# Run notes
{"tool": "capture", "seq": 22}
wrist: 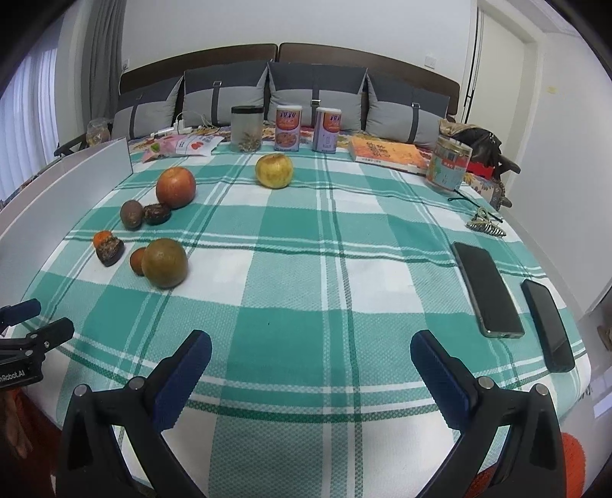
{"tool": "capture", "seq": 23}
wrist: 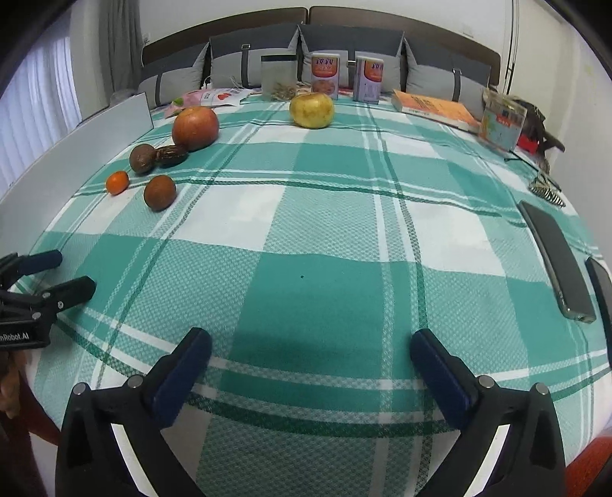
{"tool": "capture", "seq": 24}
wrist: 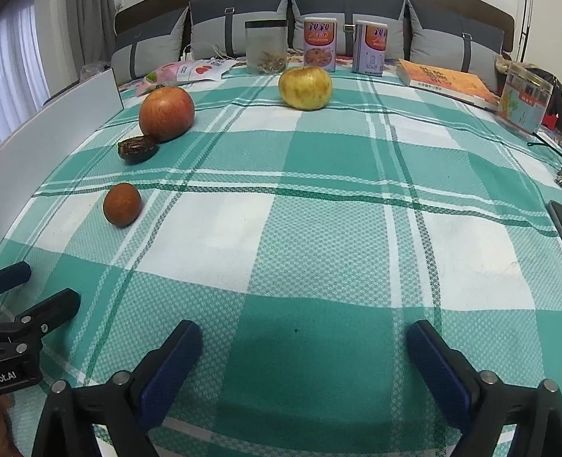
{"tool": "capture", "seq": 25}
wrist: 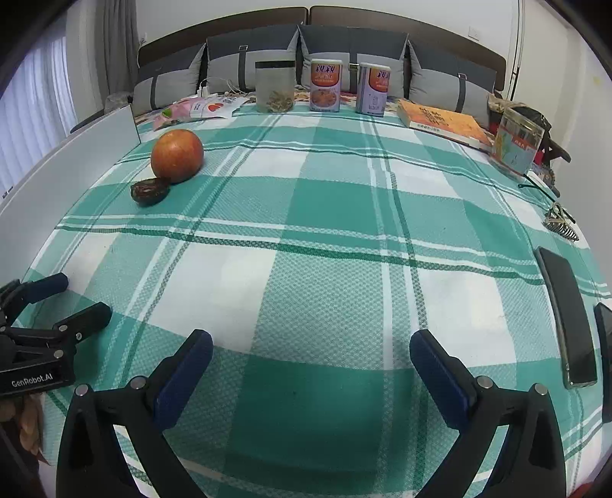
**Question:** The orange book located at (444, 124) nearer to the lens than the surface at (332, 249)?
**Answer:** no

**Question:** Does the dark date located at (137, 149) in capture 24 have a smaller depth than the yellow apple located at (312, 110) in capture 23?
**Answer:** yes

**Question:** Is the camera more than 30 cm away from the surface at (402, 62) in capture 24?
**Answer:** yes

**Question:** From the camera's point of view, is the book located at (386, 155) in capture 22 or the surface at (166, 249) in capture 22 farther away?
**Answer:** the book located at (386, 155) in capture 22

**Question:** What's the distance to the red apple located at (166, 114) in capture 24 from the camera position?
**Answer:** 23.6 cm

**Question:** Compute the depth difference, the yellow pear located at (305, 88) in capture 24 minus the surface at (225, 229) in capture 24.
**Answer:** 10.2 cm

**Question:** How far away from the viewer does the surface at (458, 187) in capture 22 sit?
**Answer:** 45.2 cm

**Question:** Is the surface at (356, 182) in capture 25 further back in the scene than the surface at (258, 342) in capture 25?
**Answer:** yes

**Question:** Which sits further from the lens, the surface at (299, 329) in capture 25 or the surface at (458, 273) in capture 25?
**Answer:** the surface at (458, 273) in capture 25

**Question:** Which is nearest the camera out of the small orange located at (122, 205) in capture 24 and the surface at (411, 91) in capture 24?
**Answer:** the small orange located at (122, 205) in capture 24

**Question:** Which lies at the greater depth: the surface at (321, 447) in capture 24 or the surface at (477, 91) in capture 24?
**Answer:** the surface at (477, 91) in capture 24

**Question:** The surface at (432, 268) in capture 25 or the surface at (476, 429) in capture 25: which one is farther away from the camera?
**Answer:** the surface at (432, 268) in capture 25

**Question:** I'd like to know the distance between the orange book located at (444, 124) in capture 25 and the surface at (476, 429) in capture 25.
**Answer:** 52.3 cm

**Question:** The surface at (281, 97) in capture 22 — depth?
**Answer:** 110.8 cm

